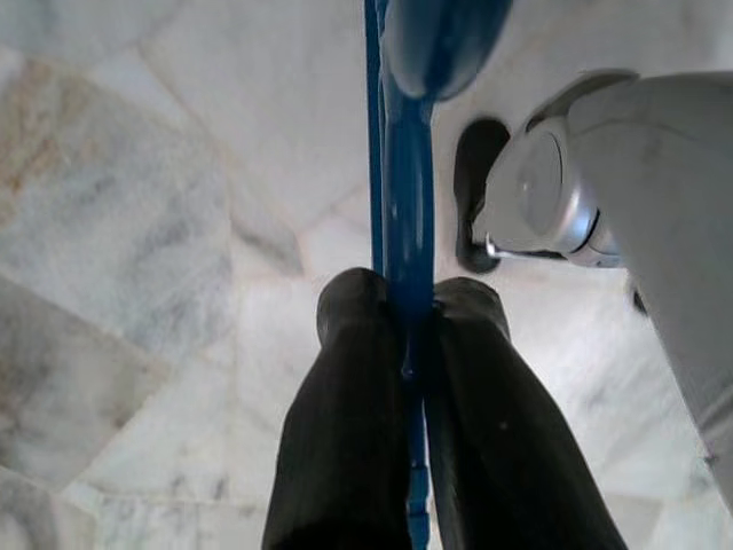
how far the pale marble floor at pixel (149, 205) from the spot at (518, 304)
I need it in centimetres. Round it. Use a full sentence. As the crow flies, the pale marble floor at pixel (149, 205) to the spot at (518, 304) is 51 cm.
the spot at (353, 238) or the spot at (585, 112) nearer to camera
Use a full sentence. Looking at the spot at (353, 238) and the spot at (585, 112), the camera sits closer to the spot at (585, 112).
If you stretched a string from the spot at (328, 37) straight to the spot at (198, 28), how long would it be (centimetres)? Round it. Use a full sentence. The 3D distance between the spot at (328, 37) and the spot at (198, 28) comes to 16 cm.
